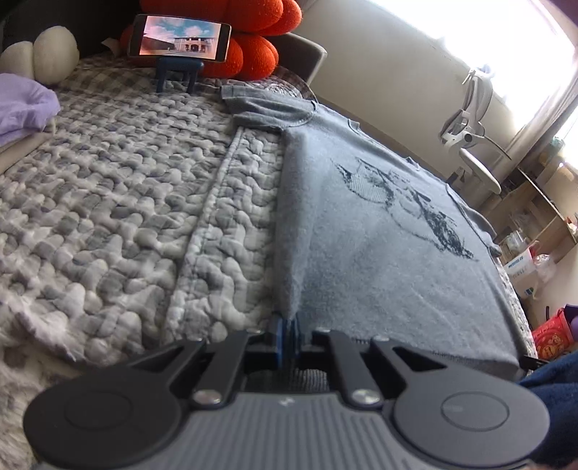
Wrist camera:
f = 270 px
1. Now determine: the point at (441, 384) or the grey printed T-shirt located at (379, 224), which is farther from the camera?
grey printed T-shirt located at (379, 224)
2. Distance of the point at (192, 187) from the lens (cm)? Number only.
22.4
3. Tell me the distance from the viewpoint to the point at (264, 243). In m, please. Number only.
0.201
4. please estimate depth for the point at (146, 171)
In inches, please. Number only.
8.5
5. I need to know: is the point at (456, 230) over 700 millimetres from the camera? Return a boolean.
false
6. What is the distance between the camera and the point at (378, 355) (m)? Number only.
0.083
